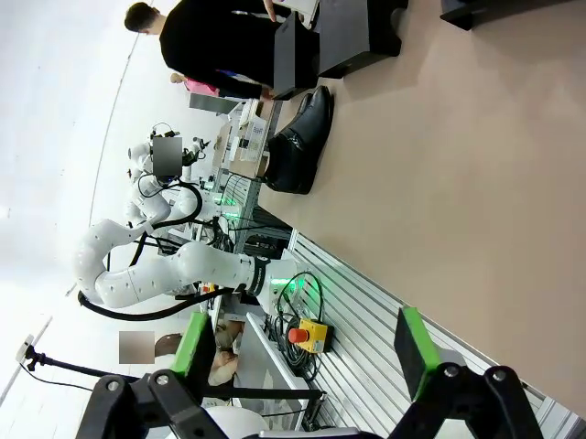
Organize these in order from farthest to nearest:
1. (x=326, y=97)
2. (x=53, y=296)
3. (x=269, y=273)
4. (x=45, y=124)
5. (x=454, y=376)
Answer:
(x=45, y=124) → (x=53, y=296) → (x=269, y=273) → (x=326, y=97) → (x=454, y=376)

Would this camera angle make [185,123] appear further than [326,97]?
Yes

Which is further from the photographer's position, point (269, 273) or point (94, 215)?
point (94, 215)

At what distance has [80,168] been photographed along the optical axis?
13.459 ft

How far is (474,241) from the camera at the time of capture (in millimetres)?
328

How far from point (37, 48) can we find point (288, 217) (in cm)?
559.1

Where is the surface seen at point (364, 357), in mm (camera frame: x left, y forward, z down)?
(-154, 668, 284)

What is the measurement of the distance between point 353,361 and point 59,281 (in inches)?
179.89

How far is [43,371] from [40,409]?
44.6 cm

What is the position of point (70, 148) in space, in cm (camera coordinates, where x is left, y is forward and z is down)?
(327.5, 401.5, -114.0)

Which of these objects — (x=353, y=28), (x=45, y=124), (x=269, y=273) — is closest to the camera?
(x=353, y=28)

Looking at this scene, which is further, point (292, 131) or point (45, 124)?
point (45, 124)

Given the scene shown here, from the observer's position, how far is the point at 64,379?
7.270 ft

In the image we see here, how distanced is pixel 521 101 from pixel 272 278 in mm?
857

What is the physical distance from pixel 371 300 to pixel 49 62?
563.9 centimetres

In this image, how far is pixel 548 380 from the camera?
0.672ft

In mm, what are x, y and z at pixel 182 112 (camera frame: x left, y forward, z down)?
(1644, 4532, -1691)

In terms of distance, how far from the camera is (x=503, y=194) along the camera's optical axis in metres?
0.300

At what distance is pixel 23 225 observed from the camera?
3.834m

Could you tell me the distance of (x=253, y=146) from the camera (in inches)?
79.08

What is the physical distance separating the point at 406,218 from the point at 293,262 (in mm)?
672

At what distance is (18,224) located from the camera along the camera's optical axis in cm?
380.4

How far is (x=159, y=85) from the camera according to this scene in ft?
14.367
